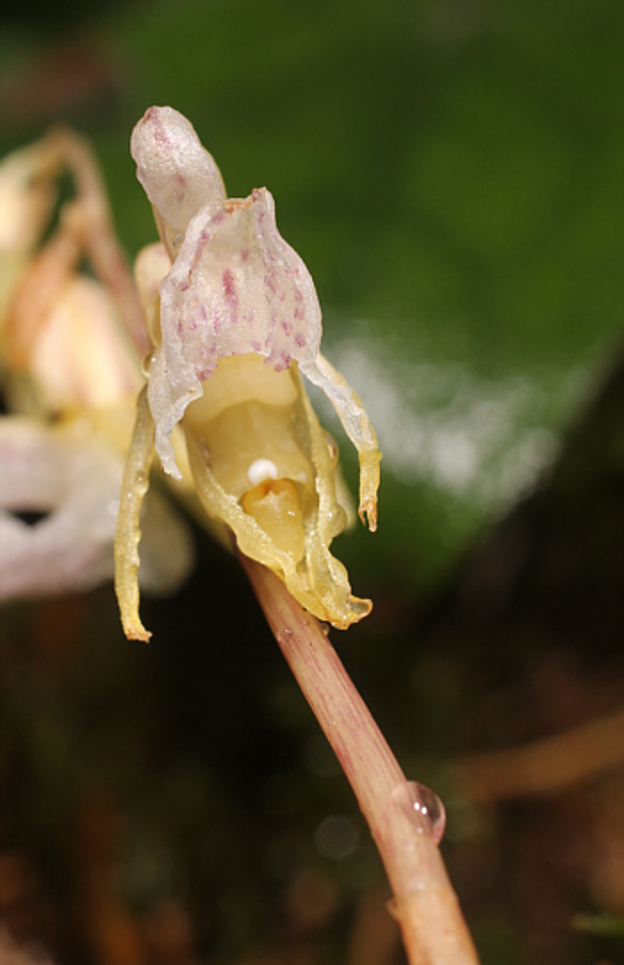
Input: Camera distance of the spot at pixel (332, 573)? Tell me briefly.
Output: About 7.0 centimetres.
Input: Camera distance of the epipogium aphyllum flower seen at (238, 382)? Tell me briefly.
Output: About 7.5 centimetres.
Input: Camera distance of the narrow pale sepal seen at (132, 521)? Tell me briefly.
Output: About 7.3 centimetres.
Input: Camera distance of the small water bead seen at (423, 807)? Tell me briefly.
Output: About 6.7 centimetres.
